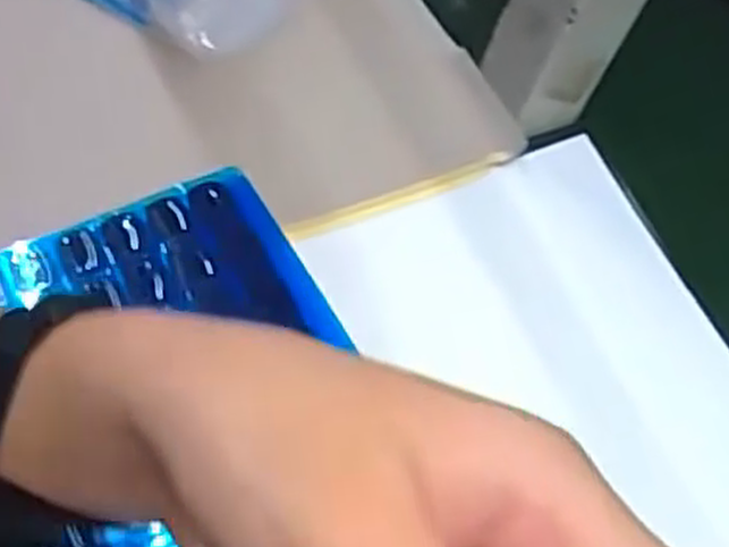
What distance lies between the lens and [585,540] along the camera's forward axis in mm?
148

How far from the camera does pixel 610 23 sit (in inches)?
16.38

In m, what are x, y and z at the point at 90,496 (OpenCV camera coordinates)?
(-0.060, 0.049, 0.198)

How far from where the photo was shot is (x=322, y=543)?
136 millimetres

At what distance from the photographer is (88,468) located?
0.187m

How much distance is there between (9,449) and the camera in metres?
0.207

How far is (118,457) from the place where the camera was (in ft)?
0.580

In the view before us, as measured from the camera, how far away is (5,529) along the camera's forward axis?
19.8cm

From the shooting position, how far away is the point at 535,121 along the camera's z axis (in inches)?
18.41

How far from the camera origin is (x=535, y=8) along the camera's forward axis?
0.412m

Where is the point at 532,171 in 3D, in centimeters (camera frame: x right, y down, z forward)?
(8.1, -5.2, 46.5)
